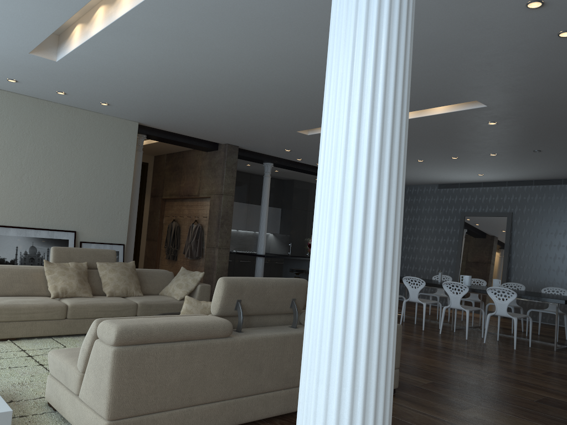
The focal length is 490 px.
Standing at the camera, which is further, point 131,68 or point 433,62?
point 131,68

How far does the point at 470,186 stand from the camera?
1176 cm

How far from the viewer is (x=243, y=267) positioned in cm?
1237

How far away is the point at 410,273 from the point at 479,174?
3.37 meters

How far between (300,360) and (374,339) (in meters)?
2.66

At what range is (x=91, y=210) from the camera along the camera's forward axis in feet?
24.9

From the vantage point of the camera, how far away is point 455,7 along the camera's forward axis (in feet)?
11.7

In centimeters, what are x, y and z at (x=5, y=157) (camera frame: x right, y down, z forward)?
(-384, -75, 678)

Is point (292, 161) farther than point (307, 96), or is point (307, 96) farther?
point (292, 161)

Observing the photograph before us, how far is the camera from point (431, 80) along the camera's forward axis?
508 centimetres

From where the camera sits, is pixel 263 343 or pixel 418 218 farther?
pixel 418 218

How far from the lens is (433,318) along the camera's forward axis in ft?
31.0

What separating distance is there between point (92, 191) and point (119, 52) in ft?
10.4

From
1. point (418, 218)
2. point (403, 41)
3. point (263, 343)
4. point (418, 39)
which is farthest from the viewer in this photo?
point (418, 218)

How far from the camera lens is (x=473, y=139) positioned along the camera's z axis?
7396mm

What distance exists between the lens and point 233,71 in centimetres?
527

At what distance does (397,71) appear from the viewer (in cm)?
91

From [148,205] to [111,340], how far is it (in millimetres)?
9104

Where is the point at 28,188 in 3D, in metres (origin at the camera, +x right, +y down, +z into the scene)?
(-3.62, -0.33, 6.98)

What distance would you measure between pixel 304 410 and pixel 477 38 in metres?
3.93

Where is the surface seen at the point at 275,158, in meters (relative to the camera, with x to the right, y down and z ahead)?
(-0.17, -1.15, 10.44)

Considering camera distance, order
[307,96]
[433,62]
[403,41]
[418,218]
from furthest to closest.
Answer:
[418,218] > [307,96] > [433,62] > [403,41]

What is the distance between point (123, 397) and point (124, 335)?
0.32 metres
